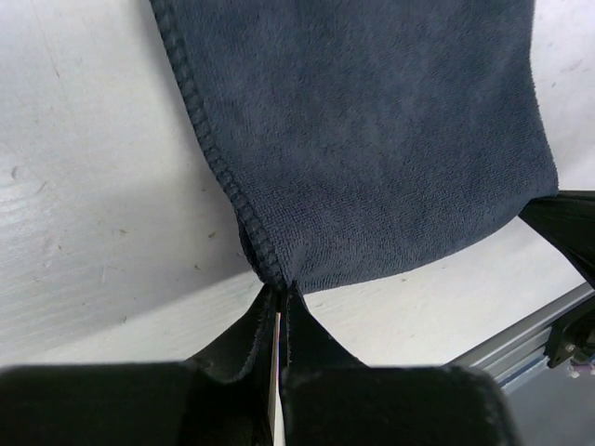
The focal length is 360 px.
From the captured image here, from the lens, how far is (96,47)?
104 millimetres

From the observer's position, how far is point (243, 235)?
0.13 meters

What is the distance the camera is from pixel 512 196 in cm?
17.0

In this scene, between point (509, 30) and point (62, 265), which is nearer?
point (62, 265)

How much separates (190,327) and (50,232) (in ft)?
0.23

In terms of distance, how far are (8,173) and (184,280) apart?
0.230ft

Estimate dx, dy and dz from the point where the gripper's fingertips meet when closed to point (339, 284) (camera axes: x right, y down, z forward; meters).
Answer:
(0.024, 0.001, 0.007)

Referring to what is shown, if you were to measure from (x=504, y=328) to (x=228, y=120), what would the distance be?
0.997ft

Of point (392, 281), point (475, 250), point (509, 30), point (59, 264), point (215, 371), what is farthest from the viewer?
point (475, 250)

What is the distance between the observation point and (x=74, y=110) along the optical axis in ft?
0.35

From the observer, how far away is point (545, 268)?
0.974 ft

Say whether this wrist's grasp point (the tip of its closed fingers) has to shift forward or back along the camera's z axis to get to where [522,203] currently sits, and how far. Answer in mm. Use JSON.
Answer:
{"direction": "forward", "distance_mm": 25}

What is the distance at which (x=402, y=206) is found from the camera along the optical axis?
15.6 centimetres

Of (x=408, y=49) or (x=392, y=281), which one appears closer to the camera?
(x=408, y=49)

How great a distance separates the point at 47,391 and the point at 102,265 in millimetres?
114

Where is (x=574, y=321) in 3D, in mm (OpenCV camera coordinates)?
(264, 93, 350)

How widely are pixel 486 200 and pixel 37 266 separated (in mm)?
184

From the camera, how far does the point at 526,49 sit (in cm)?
16.1

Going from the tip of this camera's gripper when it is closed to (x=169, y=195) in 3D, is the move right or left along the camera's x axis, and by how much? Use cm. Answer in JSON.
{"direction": "left", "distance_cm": 4.1}

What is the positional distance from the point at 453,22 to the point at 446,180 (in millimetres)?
64

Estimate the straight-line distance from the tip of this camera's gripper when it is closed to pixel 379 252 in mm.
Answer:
43

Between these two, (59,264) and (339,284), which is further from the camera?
(339,284)

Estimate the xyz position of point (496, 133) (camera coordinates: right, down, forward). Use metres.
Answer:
(0.089, -0.043, 0.166)

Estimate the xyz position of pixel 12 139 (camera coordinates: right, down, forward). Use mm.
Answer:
(-85, -25, 105)

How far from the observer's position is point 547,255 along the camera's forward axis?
0.942ft

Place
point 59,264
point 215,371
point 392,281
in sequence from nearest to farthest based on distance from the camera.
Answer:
point 215,371 < point 59,264 < point 392,281

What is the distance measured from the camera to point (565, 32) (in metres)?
0.19
